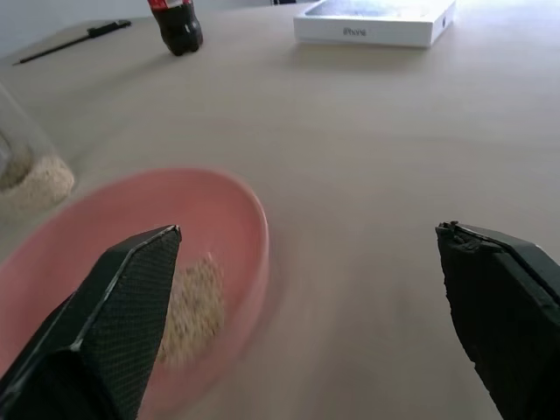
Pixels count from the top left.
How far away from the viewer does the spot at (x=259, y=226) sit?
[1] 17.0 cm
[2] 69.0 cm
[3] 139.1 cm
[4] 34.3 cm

[1] 17.0 cm

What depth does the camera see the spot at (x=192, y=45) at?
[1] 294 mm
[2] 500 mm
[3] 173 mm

[2] 500 mm

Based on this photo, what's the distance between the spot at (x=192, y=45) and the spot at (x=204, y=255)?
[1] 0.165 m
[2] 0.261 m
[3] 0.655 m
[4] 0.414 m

[4] 0.414 m

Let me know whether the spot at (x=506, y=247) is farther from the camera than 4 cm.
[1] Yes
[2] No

[1] Yes

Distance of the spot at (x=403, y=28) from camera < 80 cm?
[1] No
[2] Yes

[2] Yes

